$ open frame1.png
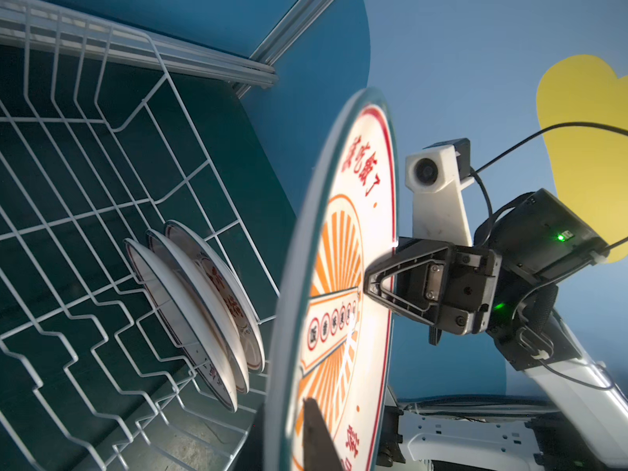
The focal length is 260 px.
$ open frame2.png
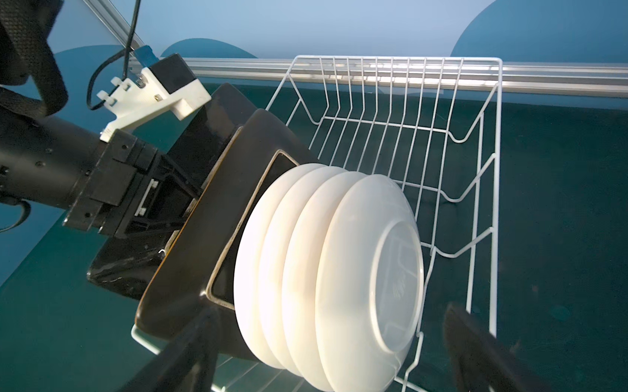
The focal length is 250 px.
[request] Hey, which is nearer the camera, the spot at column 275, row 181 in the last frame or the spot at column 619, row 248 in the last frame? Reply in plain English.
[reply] Out of the spot at column 275, row 181 in the last frame and the spot at column 619, row 248 in the last frame, closest to the camera is the spot at column 275, row 181 in the last frame.
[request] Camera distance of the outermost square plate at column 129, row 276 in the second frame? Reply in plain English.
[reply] Looking through the camera, the outermost square plate at column 129, row 276 in the second frame is about 8.5 inches away.
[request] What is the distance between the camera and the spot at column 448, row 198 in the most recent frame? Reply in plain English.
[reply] The depth at the spot at column 448, row 198 in the most recent frame is 14.4 inches.
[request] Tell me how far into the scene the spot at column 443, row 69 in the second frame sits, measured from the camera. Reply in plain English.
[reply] The camera is separated from the spot at column 443, row 69 in the second frame by 14.5 inches.
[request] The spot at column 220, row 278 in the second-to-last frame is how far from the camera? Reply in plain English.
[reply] The spot at column 220, row 278 in the second-to-last frame appears at a camera distance of 9.2 inches.
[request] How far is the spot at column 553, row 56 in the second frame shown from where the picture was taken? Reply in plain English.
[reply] Seen from the camera, the spot at column 553, row 56 in the second frame shown lies at a depth of 13.5 inches.
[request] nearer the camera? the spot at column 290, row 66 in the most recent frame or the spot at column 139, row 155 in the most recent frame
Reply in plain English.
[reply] Comparing the spot at column 290, row 66 in the most recent frame and the spot at column 139, row 155 in the most recent frame, the smaller distance from the camera belongs to the spot at column 139, row 155 in the most recent frame.
